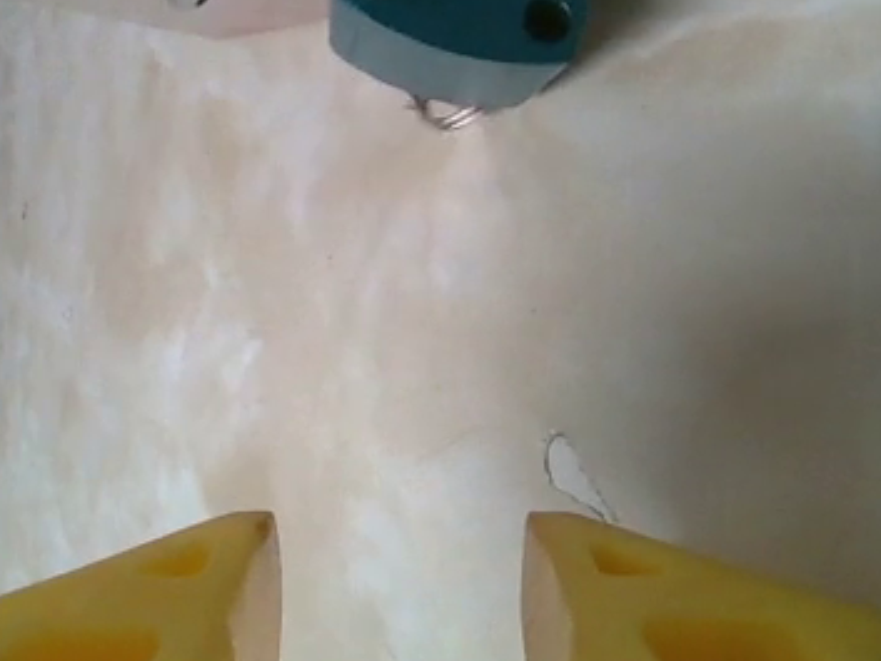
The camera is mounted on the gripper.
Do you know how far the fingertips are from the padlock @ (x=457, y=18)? 5.2 cm
